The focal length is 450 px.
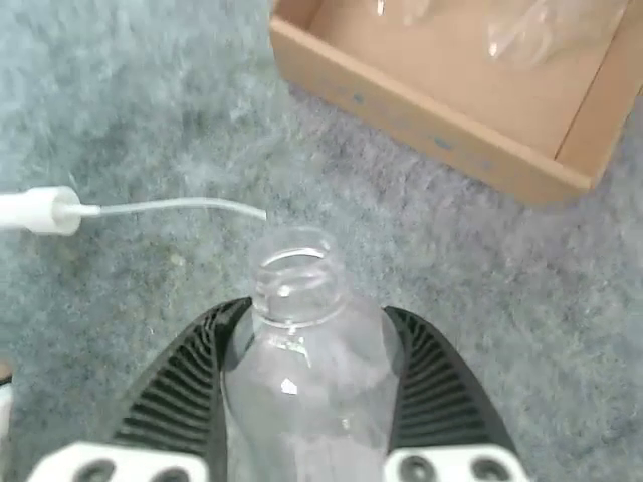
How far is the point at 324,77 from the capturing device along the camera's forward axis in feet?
0.727

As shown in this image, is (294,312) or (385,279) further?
(385,279)

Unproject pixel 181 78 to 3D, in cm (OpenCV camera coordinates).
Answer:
(-8.2, -9.0, 24.9)

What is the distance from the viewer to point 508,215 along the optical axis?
0.809ft

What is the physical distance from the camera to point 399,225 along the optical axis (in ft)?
0.793

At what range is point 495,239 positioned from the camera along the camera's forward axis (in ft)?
0.804

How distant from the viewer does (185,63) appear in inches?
9.83

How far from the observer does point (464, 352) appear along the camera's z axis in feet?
0.784

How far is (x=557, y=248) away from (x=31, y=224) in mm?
269

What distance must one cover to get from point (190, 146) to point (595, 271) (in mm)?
230

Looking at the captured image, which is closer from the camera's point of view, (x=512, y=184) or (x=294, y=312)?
(x=294, y=312)

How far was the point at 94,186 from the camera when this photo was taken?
24.6 centimetres

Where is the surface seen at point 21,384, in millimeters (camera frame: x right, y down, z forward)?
(-162, 74, 237)

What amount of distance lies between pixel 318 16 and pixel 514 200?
5.80 inches

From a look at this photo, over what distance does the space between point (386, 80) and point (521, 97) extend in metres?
0.096

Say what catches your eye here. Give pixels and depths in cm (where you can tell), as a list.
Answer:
- cardboard box (442,141): 22.0 cm
- clear bottle (298,342)

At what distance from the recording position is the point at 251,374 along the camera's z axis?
0.110m
